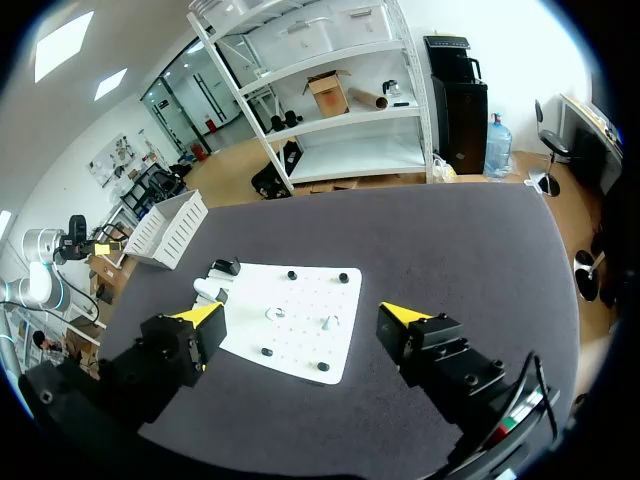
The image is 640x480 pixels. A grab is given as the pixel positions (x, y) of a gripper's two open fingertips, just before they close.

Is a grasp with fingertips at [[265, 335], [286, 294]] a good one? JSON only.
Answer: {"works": true}

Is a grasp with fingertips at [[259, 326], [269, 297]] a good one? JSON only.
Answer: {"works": false, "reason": "slips"}

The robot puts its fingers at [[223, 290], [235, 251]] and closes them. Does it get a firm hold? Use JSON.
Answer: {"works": false, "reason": "blocked"}

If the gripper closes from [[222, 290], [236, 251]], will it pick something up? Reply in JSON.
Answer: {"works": false, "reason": "blocked"}

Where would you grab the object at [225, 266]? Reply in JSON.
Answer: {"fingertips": [[214, 271], [247, 268]]}

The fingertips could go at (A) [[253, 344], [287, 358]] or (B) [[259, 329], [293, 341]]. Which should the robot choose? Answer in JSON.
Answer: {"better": "A", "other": "misses"}

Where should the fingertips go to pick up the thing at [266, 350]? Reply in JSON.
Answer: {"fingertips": [[265, 363], [272, 342]]}

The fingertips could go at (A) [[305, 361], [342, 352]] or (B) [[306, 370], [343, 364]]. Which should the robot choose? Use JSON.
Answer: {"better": "B", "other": "slips"}

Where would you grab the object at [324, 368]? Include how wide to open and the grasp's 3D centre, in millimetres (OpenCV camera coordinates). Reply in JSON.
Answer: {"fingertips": [[311, 360], [337, 374]], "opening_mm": 37, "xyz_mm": [20, 158, 214]}

